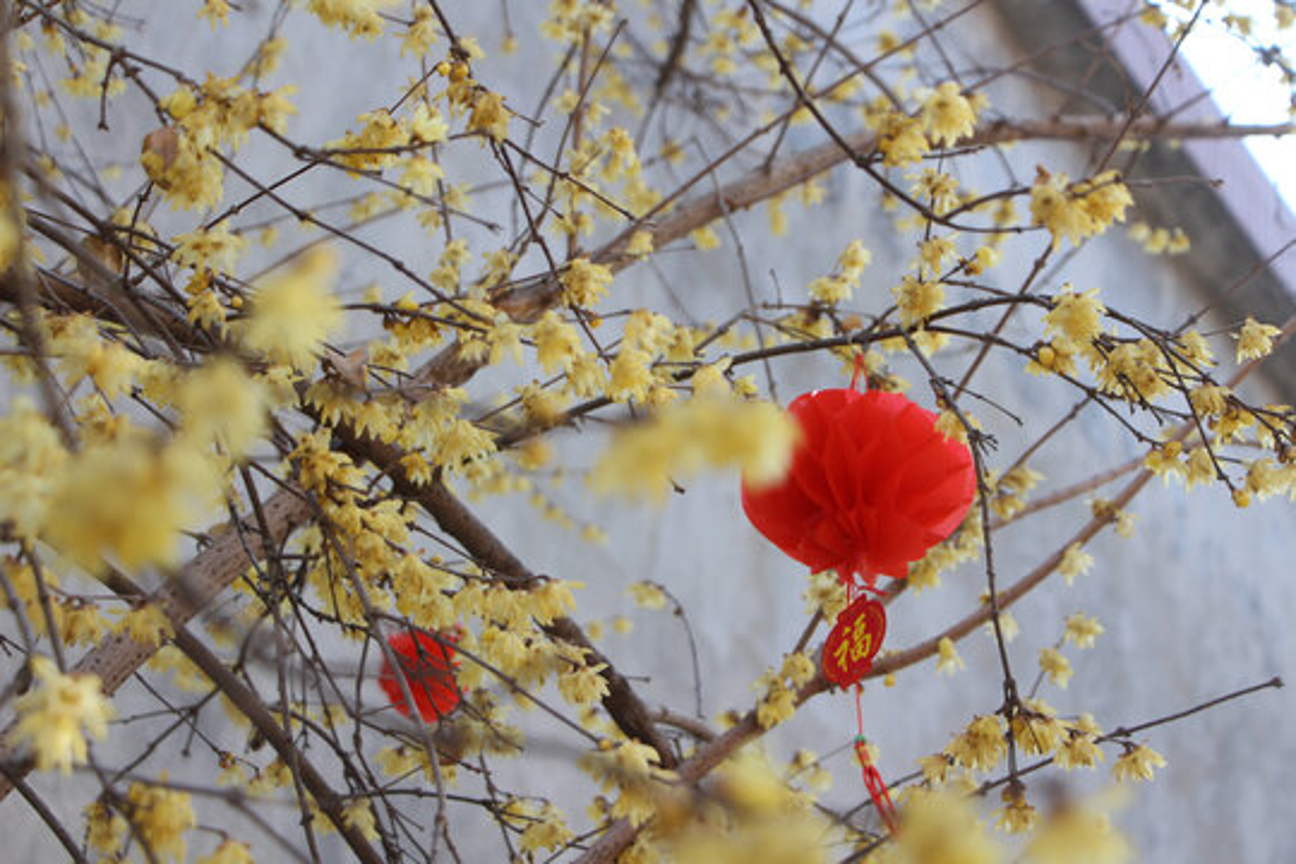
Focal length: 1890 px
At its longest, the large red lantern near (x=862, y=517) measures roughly 8 inches.
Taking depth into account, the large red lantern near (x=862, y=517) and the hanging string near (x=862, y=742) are 5 inches apart.
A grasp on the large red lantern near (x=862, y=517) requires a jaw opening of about 4 inches.
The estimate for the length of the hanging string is 5 inches.
